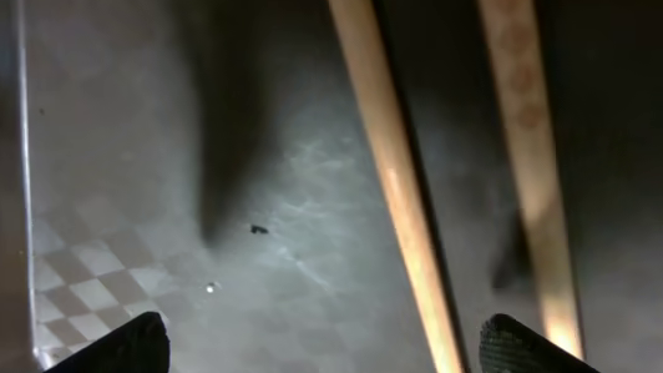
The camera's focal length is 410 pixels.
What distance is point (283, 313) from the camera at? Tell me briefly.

From the viewpoint of this photo, point (283, 313) is 12.1 centimeters away.

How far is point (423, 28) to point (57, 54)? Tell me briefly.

Point (423, 28) and point (57, 54) are 7.8 centimeters apart.

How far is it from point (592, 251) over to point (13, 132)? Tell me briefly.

distance from point (592, 251) to point (13, 132) is roughly 14.5 centimeters

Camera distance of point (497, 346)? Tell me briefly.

Looking through the camera, point (497, 346) is about 8.7 centimeters away.

